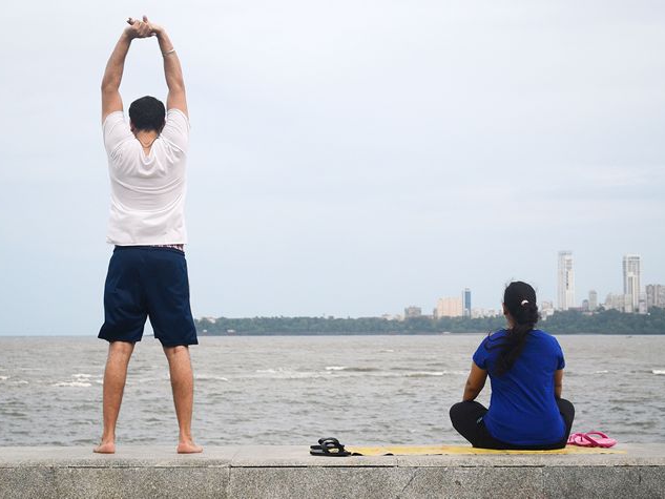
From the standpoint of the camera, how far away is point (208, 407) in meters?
30.4

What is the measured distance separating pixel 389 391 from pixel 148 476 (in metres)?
33.2

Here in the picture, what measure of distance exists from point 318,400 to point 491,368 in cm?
2783

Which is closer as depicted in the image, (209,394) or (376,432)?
(376,432)

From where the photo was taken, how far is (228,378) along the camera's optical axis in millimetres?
48203

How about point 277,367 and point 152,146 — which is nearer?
point 152,146

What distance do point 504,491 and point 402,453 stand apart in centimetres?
59

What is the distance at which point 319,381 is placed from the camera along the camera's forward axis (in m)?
45.7

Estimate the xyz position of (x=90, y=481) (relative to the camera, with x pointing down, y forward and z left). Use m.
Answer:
(1.21, 4.81, 1.26)

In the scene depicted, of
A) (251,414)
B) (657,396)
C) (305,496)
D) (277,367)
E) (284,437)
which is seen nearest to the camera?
(305,496)

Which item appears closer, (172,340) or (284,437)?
(172,340)

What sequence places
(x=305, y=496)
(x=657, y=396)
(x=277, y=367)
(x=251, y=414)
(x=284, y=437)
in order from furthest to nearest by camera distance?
(x=277, y=367) > (x=657, y=396) > (x=251, y=414) > (x=284, y=437) > (x=305, y=496)

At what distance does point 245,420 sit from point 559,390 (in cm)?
2060

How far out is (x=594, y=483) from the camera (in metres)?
4.82

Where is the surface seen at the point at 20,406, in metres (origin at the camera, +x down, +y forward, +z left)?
(5.41, 31.84, 10.77)

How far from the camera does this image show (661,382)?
44.6m

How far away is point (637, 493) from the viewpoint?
4.85 m

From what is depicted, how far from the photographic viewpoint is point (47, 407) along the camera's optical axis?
103 ft

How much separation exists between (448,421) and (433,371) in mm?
32113

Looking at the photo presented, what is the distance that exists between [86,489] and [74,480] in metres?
0.08

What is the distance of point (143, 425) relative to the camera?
24.2 metres

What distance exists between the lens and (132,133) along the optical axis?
541cm

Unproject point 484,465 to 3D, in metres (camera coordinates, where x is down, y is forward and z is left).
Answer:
(1.13, 4.83, -0.80)
